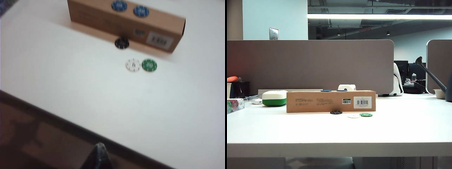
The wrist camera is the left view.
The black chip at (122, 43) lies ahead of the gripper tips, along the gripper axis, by 35.9 centimetres.
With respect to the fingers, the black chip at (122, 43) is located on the right.
